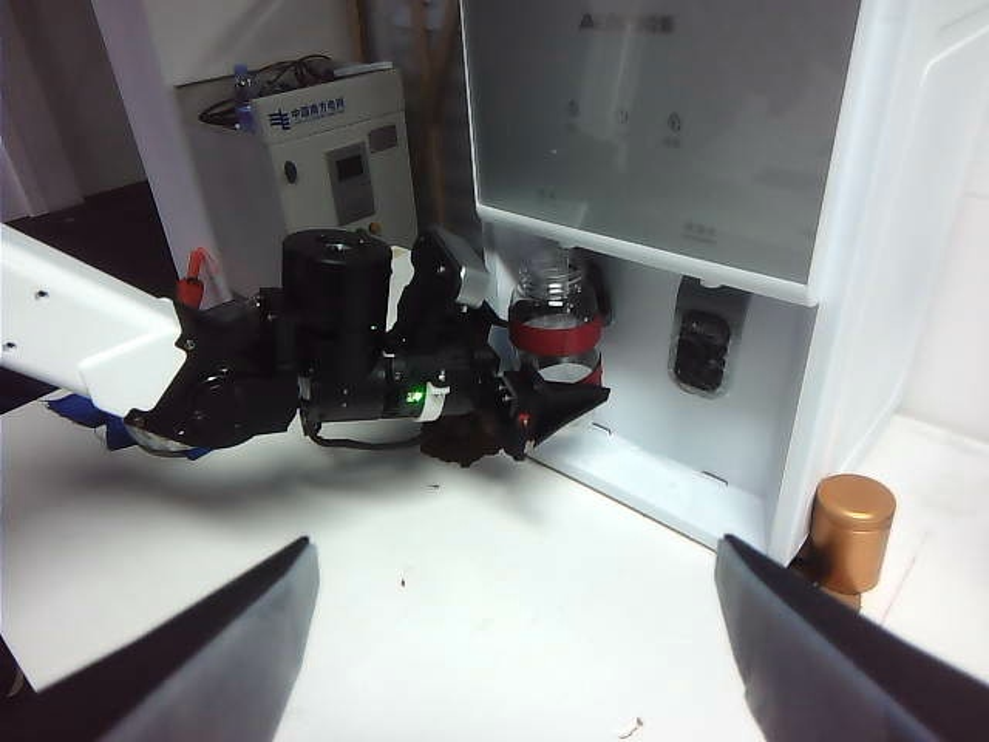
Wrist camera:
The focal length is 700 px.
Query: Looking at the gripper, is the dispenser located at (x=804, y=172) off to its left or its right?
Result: right
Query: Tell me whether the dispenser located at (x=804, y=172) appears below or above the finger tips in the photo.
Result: above
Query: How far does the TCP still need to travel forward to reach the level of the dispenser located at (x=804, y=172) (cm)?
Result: 27.1
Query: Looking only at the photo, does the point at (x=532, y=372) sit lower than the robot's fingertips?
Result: no
